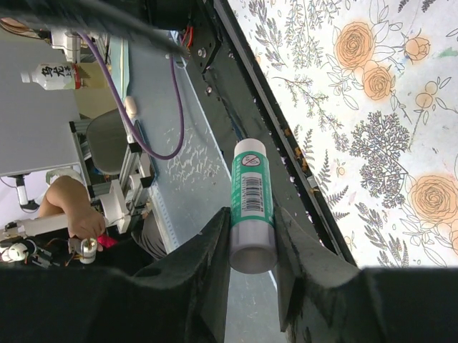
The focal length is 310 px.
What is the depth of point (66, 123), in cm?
217.7
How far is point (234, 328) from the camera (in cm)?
58.1
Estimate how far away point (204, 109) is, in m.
0.503
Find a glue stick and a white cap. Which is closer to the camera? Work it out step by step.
Glue stick: at (252, 254), depth ≈ 11.7 cm
White cap: at (25, 75), depth ≈ 82.8 cm
Depths: 11.7 < 82.8
Closer: glue stick
